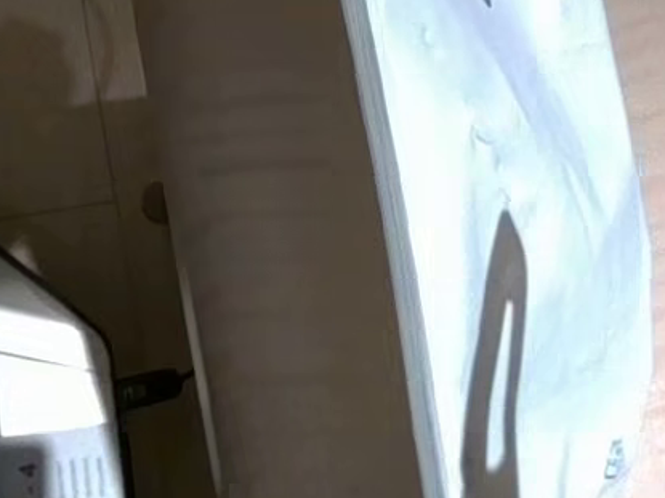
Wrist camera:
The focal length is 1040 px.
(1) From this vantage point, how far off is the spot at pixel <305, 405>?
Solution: approx. 331 millimetres
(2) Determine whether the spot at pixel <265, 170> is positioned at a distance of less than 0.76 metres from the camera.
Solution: yes
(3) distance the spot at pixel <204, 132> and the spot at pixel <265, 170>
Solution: approx. 26 millimetres
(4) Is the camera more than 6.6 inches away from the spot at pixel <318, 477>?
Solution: yes
